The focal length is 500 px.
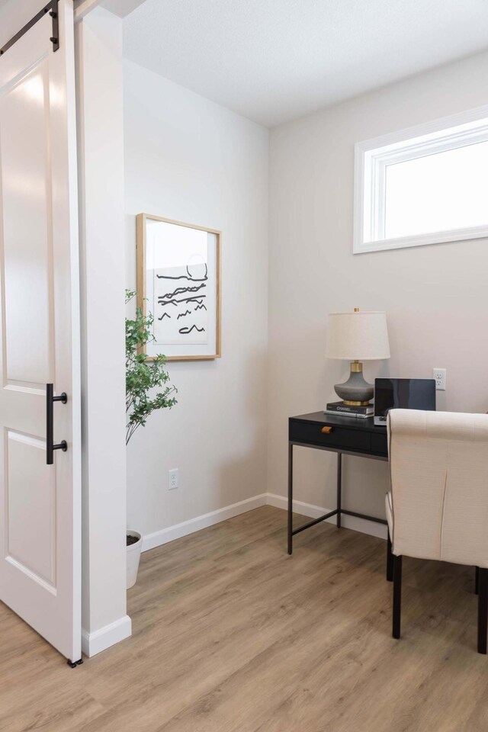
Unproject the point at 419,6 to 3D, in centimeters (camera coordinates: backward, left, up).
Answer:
(-218, -76, 155)

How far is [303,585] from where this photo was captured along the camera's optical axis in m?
2.42

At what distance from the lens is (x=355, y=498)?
10.3 feet

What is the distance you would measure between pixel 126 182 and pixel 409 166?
1.63 meters

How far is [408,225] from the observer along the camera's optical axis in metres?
2.97

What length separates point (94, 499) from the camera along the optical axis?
186cm

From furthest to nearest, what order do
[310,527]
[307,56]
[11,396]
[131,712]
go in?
[310,527], [307,56], [11,396], [131,712]

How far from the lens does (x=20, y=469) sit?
209 cm

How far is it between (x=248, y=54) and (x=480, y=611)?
2.73m

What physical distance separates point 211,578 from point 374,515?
1.11m

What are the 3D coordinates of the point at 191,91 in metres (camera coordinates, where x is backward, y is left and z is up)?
(-2.98, 0.31, 1.62)

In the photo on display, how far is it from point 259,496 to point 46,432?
6.68 feet

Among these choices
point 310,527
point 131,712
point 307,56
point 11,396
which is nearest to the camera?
point 131,712

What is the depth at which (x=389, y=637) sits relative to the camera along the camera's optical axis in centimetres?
200

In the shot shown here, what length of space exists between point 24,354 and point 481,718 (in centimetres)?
206

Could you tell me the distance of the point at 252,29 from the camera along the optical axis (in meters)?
2.36

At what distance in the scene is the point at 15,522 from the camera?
2158 millimetres

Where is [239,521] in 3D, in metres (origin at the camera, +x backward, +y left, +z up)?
(-3.27, 0.03, -1.01)

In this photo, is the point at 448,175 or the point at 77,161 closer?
the point at 77,161

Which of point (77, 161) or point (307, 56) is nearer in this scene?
point (77, 161)

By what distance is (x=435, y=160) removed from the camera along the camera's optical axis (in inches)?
113

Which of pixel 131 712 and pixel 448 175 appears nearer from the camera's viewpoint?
pixel 131 712

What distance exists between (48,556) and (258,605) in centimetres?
94
